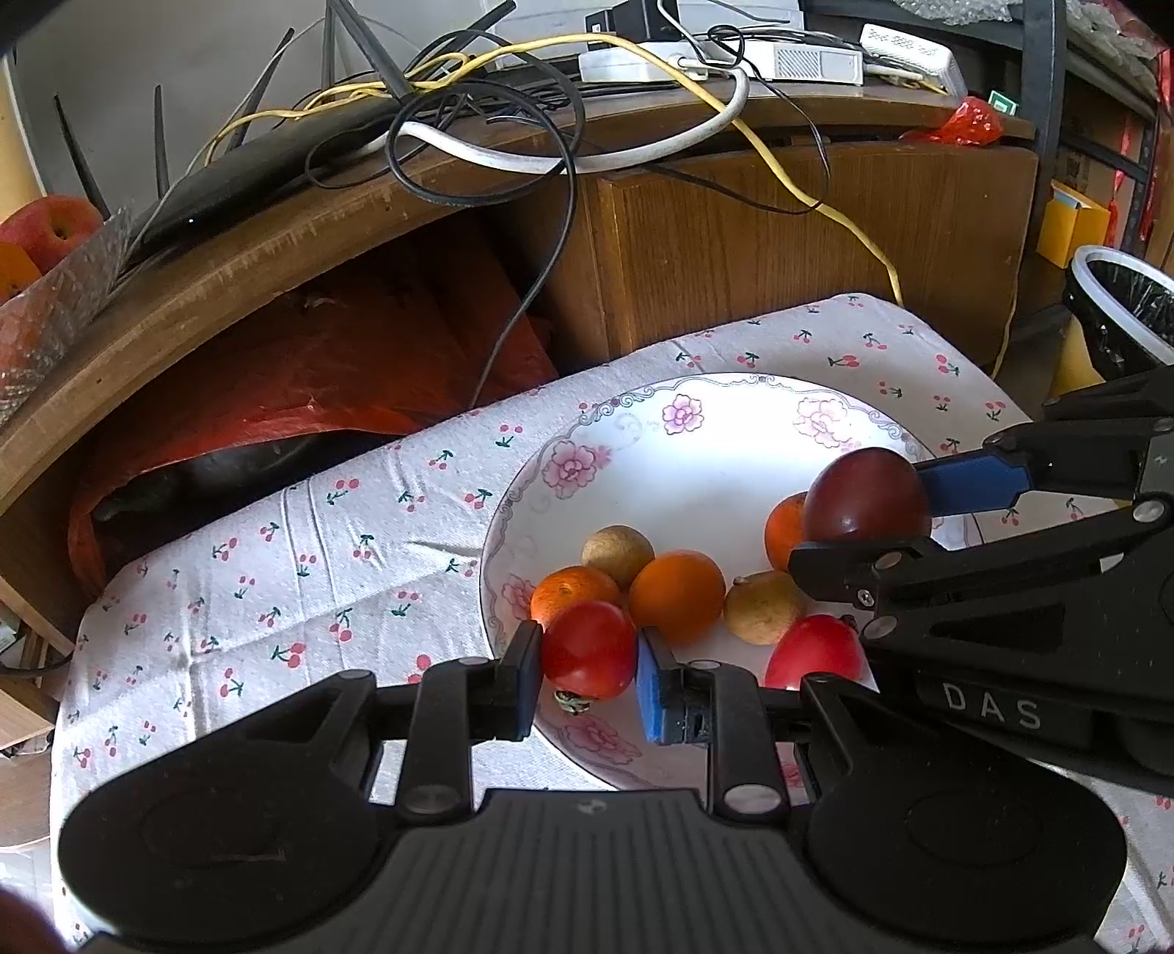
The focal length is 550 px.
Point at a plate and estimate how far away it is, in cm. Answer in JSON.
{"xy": [690, 461], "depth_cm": 23.6}
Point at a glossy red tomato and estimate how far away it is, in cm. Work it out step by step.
Position in the image: (588, 643)
Opposite edges: (589, 602), (589, 697)
Size in pixels = 697 − 602 = 95 px
Physical size ≈ 2.7 cm
Depth = focal length × physical size / size in pixels = 550 × 2.7 / 95 = 15.6 cm
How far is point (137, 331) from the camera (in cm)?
15.0
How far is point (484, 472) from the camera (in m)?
0.25
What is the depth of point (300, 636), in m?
0.21
